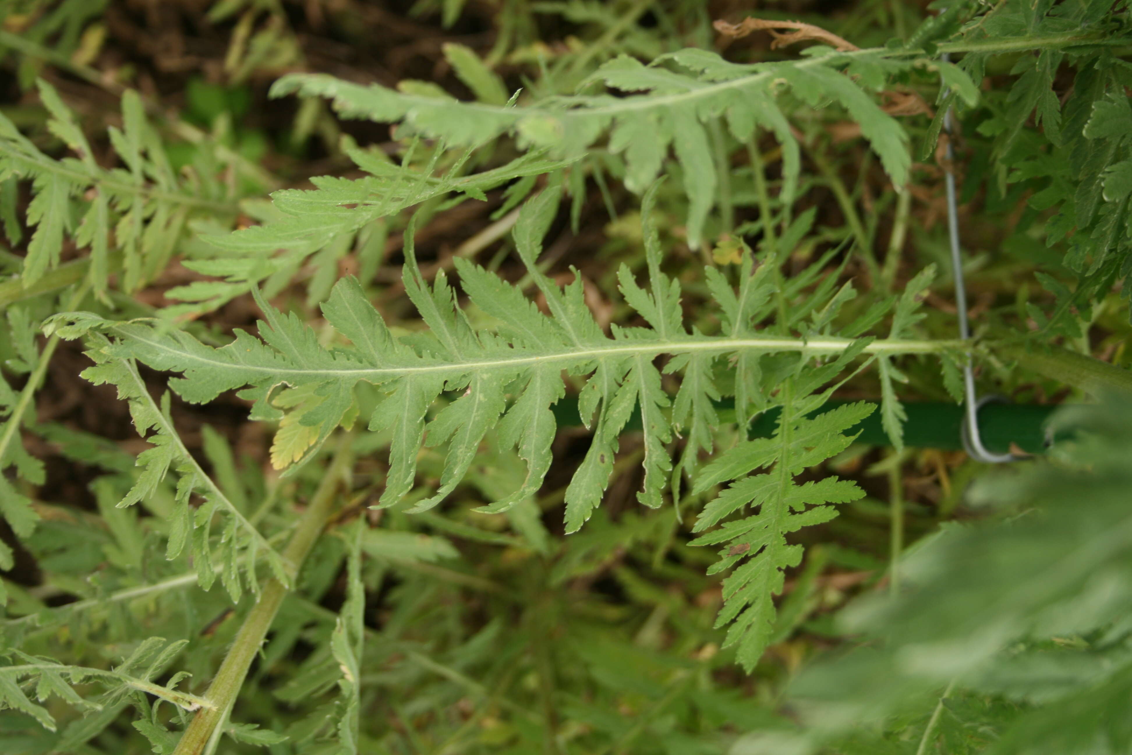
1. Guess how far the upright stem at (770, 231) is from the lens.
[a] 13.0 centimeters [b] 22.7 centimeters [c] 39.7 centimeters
[b] 22.7 centimeters
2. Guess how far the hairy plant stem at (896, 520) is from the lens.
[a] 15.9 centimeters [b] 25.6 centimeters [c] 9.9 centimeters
[b] 25.6 centimeters
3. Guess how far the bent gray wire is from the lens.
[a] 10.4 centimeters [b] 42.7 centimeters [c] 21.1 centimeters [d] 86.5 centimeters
[c] 21.1 centimeters
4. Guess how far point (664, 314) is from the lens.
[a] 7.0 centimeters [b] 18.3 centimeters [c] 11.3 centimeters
[b] 18.3 centimeters
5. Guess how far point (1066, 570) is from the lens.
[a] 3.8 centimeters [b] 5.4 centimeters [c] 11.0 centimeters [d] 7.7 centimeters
[c] 11.0 centimeters
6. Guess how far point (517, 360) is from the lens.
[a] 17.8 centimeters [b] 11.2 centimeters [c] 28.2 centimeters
[a] 17.8 centimeters
